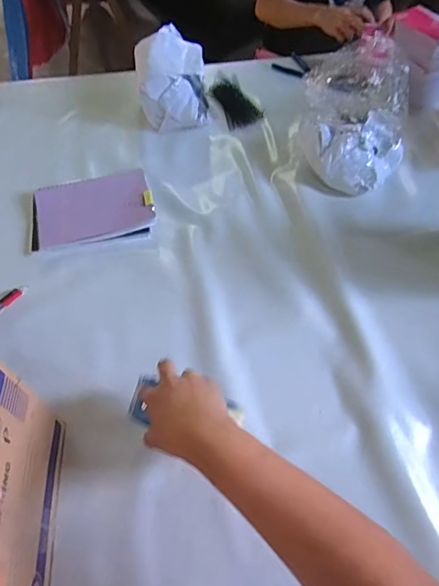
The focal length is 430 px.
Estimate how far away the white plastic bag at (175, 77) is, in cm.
98.1
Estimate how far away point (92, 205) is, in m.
0.820
